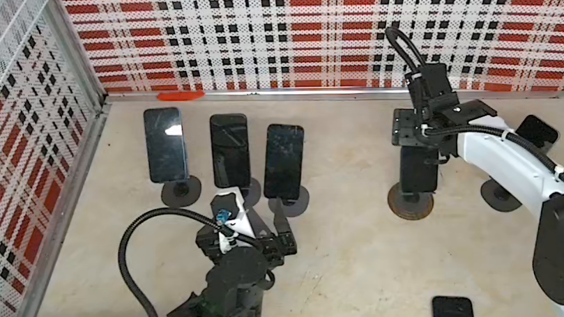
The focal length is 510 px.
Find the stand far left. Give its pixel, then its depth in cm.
(182, 194), 104.1 cm
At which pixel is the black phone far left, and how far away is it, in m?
(159, 121), 0.994 m
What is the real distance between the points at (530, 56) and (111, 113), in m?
0.999
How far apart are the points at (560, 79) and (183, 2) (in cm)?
90.2
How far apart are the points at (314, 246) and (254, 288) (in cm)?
36.8
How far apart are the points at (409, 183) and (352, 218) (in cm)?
14.2
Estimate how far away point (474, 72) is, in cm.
124.9
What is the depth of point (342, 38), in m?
1.175
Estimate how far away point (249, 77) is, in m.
1.268
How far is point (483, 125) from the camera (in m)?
0.688
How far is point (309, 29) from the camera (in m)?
1.152
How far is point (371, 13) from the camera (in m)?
1.117
